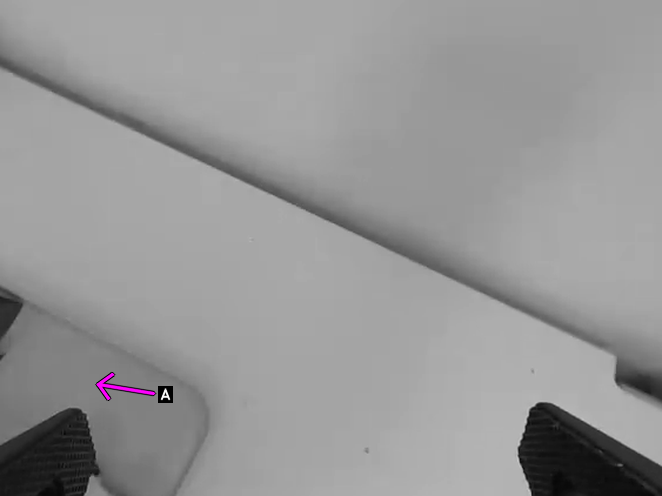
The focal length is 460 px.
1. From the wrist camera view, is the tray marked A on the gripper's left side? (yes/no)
yes
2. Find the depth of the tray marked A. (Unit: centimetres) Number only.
35.9
